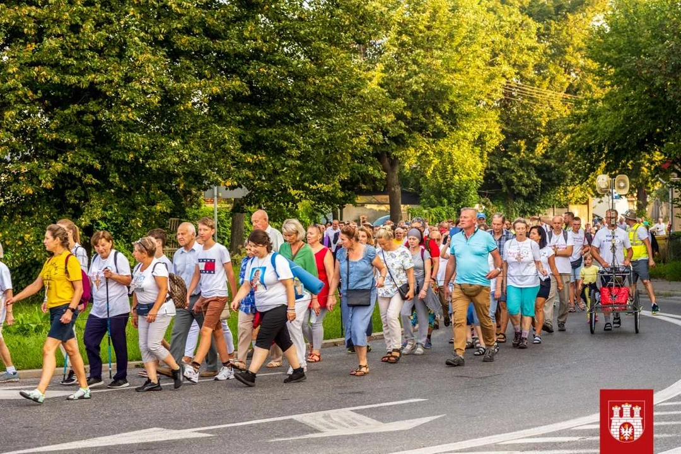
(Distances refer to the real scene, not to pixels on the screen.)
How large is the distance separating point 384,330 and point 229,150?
13419mm

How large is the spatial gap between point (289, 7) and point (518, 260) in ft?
53.3

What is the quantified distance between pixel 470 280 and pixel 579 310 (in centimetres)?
935

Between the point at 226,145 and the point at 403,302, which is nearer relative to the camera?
the point at 403,302

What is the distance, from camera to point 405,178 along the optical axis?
7175cm

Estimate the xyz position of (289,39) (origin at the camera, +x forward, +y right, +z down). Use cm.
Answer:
(2902, -138, -510)

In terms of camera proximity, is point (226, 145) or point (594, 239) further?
point (226, 145)

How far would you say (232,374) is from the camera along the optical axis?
1216 cm

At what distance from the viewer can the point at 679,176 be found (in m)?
35.9

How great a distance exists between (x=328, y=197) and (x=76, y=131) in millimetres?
9245

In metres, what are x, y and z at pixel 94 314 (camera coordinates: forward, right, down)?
(11.49, -2.64, 0.95)

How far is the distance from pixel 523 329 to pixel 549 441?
281 inches

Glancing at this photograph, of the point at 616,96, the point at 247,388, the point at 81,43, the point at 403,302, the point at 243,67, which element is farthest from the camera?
the point at 616,96

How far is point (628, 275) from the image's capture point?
15.9 metres

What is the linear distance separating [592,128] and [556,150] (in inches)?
281

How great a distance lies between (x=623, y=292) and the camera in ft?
51.8

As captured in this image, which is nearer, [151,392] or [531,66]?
[151,392]

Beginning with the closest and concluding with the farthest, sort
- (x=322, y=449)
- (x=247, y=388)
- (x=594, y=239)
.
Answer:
(x=322, y=449)
(x=247, y=388)
(x=594, y=239)

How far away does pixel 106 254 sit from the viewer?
11422mm

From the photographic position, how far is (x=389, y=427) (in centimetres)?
850

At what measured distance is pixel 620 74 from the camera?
1340 inches

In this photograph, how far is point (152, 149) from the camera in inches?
977

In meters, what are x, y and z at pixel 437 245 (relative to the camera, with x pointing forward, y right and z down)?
(17.62, 1.61, 0.31)
